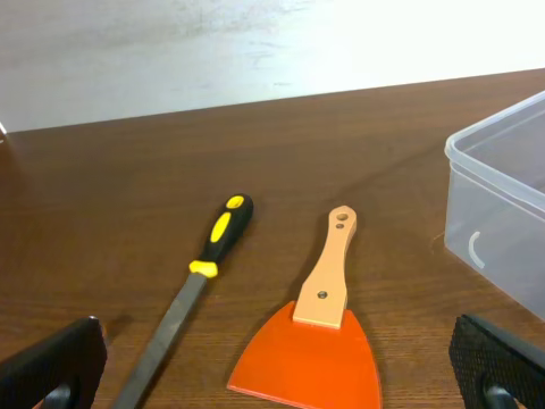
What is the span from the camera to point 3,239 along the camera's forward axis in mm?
419

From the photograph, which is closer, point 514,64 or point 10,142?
point 514,64

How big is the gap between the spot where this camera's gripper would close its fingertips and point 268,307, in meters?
0.20

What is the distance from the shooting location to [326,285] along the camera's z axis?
0.28m

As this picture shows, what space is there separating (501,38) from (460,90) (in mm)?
98

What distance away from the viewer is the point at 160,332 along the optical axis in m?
0.28

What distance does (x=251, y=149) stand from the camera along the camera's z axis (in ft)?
1.61

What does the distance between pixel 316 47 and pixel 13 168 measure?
49.4cm

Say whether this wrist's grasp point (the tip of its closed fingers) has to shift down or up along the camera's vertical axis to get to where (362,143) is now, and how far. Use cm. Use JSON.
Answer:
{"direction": "up", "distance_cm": 11.0}

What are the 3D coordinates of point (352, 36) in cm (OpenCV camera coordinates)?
(11.9, -24.8, 54.3)

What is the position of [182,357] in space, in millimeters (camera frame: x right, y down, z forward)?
(-65, 111, 267)

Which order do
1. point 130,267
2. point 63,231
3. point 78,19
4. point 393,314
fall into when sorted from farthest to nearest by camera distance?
point 78,19, point 63,231, point 130,267, point 393,314

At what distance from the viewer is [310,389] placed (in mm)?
226

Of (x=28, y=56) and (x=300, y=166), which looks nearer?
(x=300, y=166)

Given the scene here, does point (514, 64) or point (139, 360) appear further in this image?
point (514, 64)

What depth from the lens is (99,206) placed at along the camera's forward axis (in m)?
0.44

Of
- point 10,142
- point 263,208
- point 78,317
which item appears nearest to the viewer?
point 78,317

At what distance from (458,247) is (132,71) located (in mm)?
540

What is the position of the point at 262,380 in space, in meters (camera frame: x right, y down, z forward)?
(-0.006, 0.113, 0.237)

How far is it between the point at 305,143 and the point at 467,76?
30.3 cm

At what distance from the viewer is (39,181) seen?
514 mm

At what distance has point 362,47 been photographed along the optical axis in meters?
0.55

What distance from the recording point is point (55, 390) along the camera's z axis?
7.8 centimetres

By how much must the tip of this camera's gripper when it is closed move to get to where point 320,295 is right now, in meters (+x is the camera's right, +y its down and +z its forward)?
(0.035, 0.034, 0.178)

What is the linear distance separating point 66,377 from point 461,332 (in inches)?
3.66

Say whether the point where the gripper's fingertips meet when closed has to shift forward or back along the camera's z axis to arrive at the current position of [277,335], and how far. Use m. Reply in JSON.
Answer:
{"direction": "forward", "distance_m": 0.161}

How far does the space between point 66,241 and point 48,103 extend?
14.18 inches
